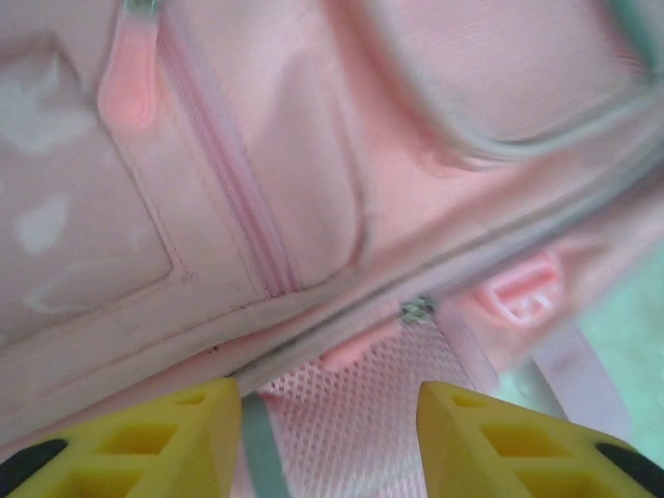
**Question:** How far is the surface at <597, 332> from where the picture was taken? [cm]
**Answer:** 20.5 centimetres.

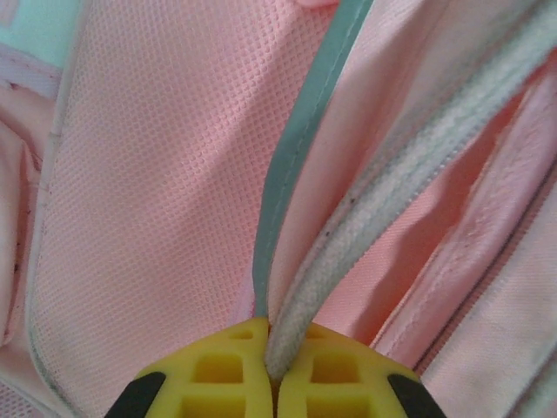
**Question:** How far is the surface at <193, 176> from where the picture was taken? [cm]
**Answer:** 11.2 centimetres.

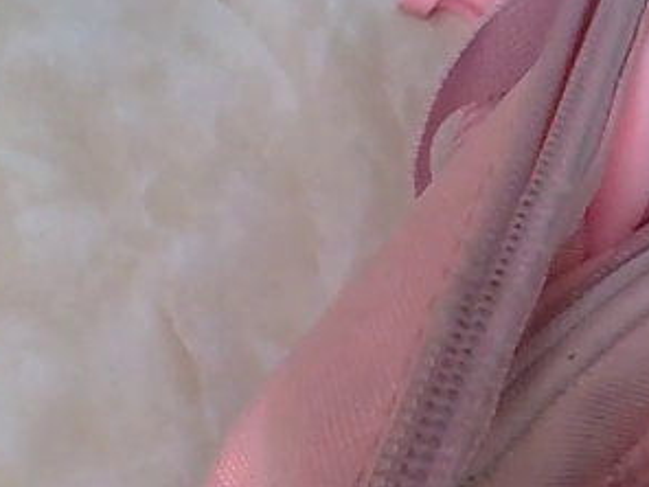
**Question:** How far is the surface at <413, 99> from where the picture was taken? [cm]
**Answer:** 23.2 centimetres.

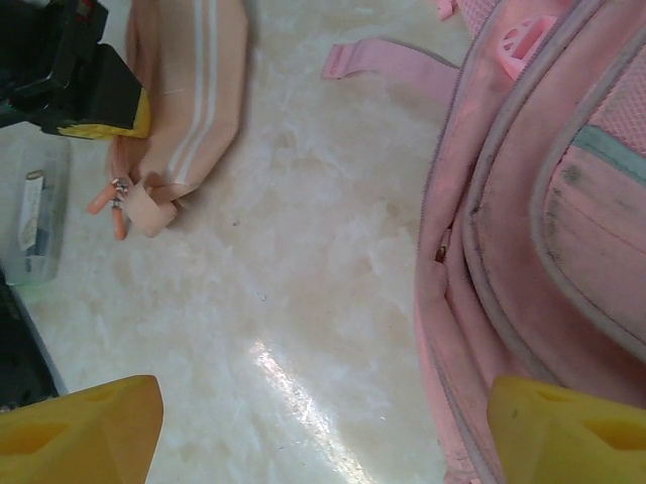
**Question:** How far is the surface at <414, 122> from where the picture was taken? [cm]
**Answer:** 24.9 centimetres.

